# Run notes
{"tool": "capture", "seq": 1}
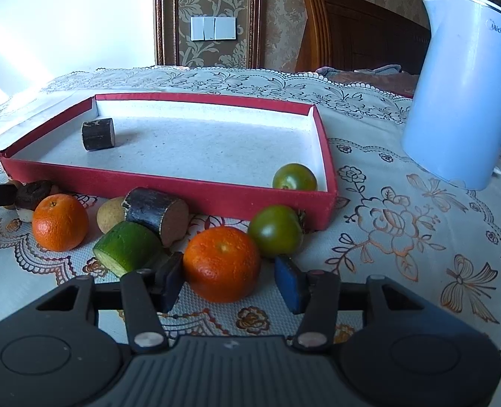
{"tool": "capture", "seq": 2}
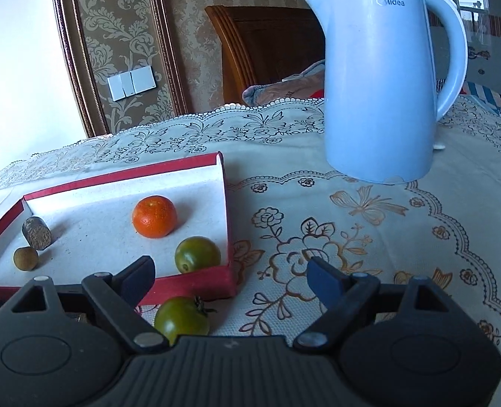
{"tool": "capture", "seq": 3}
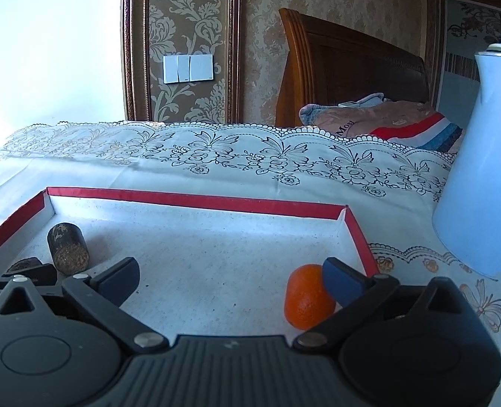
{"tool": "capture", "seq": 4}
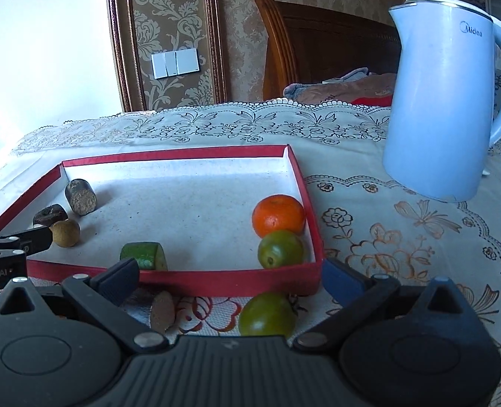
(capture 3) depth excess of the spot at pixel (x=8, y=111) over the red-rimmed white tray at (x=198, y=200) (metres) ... 0.314
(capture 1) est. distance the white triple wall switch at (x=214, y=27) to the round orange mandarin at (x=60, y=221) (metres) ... 0.944
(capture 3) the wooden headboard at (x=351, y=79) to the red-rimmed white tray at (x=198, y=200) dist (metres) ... 1.266
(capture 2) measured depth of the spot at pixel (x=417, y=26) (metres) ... 0.205
